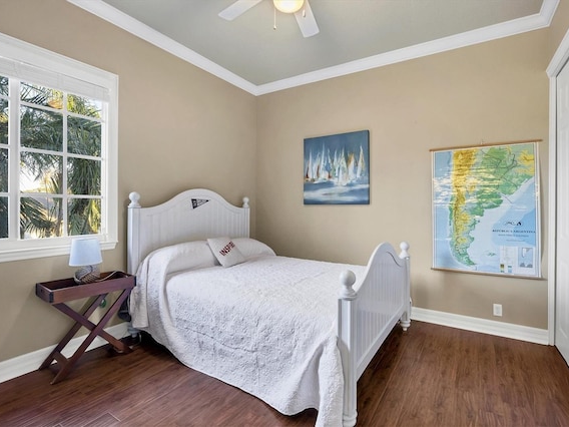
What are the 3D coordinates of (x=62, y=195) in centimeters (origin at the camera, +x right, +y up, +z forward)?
(-177, 14, 248)

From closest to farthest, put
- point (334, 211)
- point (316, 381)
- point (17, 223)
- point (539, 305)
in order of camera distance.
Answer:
1. point (316, 381)
2. point (17, 223)
3. point (539, 305)
4. point (334, 211)

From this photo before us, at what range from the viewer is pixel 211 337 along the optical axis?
86.1 inches

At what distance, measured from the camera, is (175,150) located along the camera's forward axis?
10.7 ft

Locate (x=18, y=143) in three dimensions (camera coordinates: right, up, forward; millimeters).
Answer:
(-1913, 501, 2236)

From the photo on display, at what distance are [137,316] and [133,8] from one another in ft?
8.63

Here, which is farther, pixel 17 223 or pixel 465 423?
pixel 17 223

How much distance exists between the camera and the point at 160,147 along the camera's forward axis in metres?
3.10

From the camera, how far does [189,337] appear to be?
2327 millimetres

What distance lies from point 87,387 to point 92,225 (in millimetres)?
1272

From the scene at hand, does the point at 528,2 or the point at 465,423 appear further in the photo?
the point at 528,2

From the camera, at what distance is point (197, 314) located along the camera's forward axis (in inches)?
89.6

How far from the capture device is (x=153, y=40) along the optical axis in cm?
300

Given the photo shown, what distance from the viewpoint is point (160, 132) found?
310 centimetres

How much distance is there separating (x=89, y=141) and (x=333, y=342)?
2.53 m

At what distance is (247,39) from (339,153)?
61.7 inches

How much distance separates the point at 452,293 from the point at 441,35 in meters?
2.55

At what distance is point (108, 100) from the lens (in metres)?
2.70

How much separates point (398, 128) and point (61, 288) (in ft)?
11.3

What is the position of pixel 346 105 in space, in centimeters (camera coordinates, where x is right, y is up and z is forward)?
(74, 129, 364)

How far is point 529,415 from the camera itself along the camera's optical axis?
1.75 m

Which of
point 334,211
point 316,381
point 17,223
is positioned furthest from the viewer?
point 334,211

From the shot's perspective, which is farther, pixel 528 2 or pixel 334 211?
pixel 334 211
